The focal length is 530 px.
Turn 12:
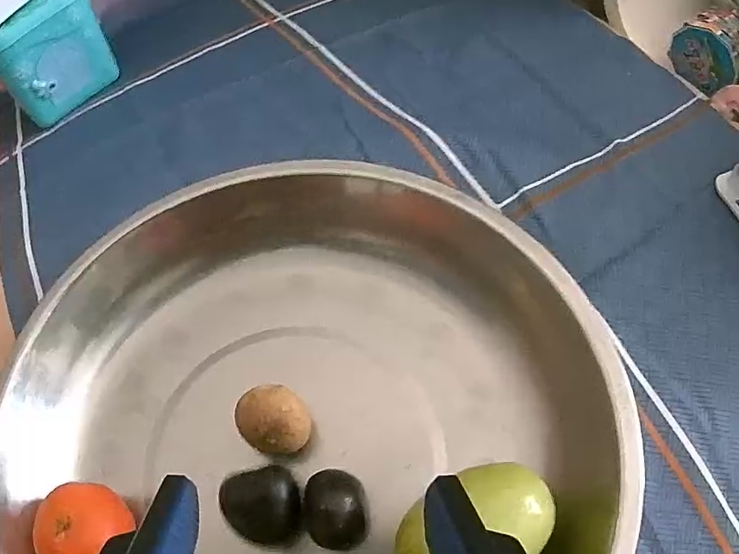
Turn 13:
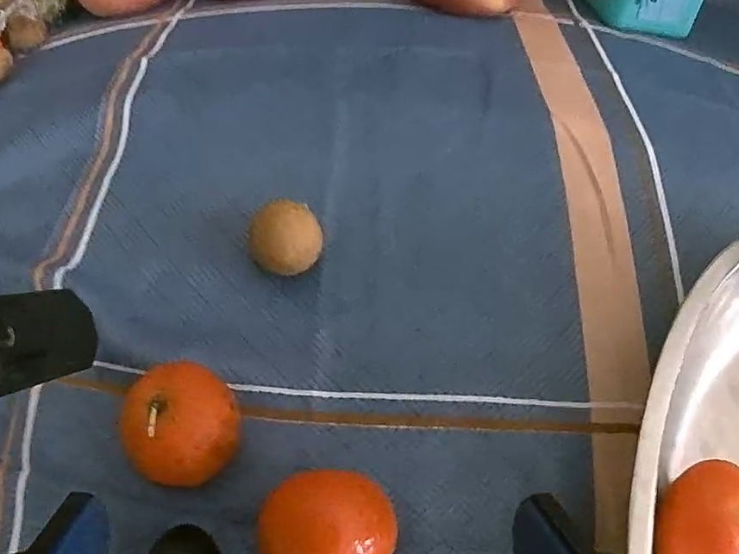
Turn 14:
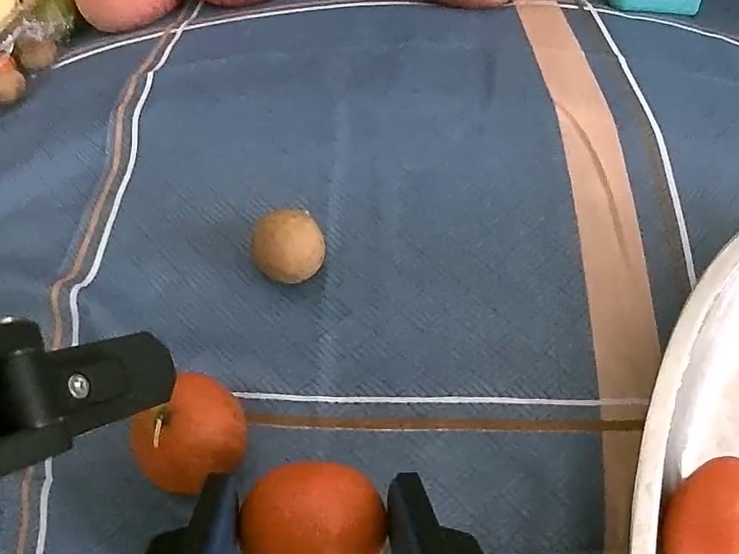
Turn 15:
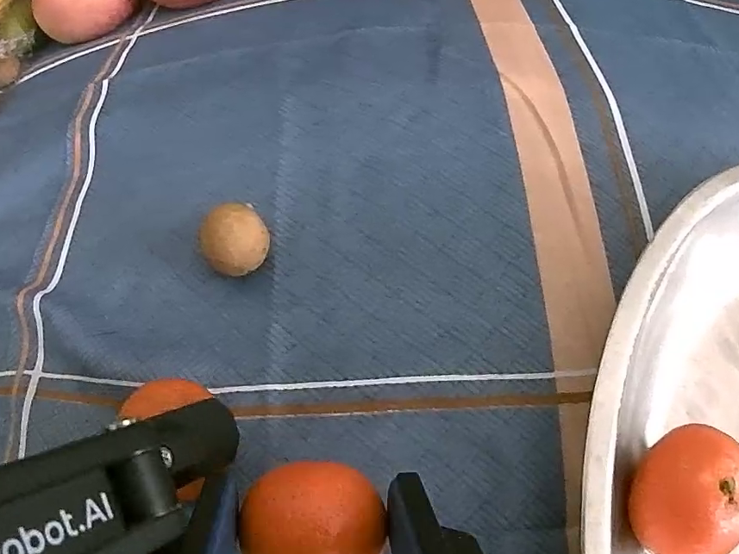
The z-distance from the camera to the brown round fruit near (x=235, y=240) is 17.9 cm.
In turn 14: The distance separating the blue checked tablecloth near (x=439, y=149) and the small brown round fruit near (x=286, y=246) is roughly 8.1 cm.
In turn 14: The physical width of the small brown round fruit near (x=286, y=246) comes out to 2.6 cm.
